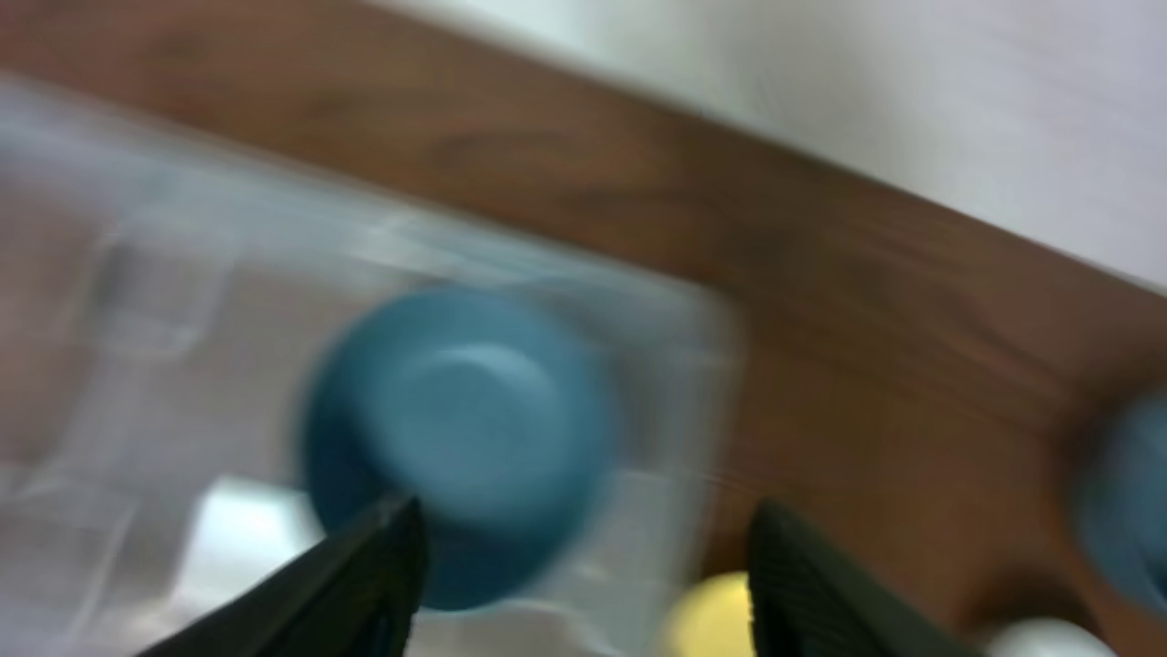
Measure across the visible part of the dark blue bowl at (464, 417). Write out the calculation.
Real size ≈ 16.8 cm
Edges: (338, 345), (580, 530)
Size in the image = √((580 − 338)² + (530 − 345)²) = 305 px
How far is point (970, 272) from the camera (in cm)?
46.8
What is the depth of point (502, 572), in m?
0.328
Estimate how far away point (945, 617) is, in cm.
41.5
